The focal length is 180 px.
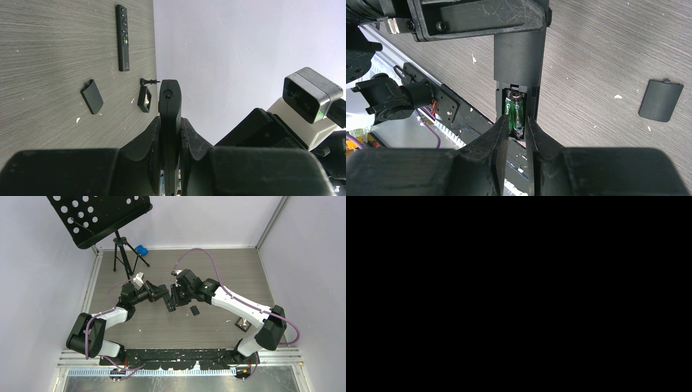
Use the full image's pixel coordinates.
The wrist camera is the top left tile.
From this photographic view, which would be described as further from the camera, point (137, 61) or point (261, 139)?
point (137, 61)

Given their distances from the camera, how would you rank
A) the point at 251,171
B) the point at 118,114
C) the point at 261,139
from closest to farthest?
the point at 251,171
the point at 261,139
the point at 118,114

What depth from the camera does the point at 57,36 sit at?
0.244 meters

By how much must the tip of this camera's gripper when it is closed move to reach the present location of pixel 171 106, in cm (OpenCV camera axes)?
(0.2, -1.3, -4.5)

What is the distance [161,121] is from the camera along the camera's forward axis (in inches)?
4.06

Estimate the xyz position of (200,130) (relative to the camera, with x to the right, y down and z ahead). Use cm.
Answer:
(13.7, 15.5, 86.4)

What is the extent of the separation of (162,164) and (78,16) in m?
0.285

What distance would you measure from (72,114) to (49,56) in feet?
0.302

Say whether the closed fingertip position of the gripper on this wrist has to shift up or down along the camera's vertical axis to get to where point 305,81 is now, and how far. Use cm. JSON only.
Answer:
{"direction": "up", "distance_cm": 3.4}

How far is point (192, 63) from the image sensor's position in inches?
30.28

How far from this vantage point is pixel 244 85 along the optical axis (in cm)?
77.2

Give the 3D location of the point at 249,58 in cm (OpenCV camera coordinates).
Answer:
(31.9, -16.7, 73.5)

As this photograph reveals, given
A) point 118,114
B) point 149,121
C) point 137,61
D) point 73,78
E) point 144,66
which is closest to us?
point 73,78

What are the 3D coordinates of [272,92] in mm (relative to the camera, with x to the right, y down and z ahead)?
(436, -26, 766)

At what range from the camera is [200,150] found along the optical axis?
7.8 centimetres

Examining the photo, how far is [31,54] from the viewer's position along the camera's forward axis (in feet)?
0.683

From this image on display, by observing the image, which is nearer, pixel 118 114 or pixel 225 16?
pixel 118 114

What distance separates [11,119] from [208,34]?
0.690 metres

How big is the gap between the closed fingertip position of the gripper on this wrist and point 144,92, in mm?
437

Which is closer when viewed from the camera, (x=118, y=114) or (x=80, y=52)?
(x=80, y=52)

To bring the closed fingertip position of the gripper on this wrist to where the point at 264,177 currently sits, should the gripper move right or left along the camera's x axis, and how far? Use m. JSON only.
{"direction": "right", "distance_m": 0.019}

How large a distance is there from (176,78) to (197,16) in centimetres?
26.8

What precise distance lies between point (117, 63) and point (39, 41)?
0.208 meters

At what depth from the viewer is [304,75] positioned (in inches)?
6.65

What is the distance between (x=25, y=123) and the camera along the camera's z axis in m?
0.202

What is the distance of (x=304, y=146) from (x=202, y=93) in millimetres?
641

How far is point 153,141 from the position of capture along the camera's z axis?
9.0cm
